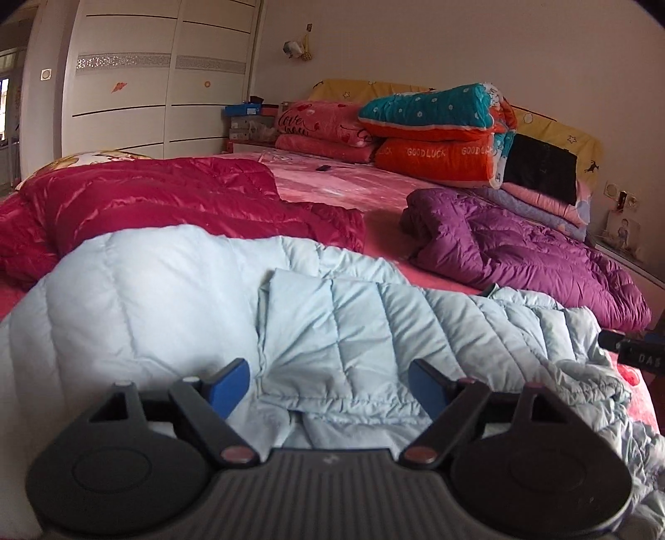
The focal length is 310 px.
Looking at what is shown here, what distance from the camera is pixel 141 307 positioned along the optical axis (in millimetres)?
125

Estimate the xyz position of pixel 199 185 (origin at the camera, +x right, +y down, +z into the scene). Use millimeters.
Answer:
(-141, -116, 303)

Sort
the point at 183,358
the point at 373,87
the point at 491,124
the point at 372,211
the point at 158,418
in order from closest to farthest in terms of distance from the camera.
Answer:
1. the point at 158,418
2. the point at 183,358
3. the point at 372,211
4. the point at 491,124
5. the point at 373,87

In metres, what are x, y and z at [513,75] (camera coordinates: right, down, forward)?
(1.038, -1.223, 1.199)

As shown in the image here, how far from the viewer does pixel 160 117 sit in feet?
5.671

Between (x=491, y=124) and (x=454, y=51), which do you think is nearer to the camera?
(x=491, y=124)

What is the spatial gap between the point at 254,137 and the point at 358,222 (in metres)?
2.038

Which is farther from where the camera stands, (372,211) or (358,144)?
(358,144)

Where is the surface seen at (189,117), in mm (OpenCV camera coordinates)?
(-1068, -1332, 1925)

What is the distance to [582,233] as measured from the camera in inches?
38.89

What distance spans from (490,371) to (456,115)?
44.67 inches

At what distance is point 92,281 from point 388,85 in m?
2.035

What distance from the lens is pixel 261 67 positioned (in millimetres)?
2079

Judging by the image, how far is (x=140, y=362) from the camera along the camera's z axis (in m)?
0.116

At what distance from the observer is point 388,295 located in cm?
25.2

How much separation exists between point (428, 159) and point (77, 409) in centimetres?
135.3

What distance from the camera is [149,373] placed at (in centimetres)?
11.7

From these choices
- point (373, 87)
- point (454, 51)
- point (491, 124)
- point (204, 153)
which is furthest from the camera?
point (204, 153)

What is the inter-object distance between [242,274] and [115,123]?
215.6 cm

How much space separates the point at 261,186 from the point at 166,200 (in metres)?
0.240

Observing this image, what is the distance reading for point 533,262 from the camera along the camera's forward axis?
0.388 m

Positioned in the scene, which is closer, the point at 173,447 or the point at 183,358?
the point at 173,447

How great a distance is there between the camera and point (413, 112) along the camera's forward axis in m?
1.107
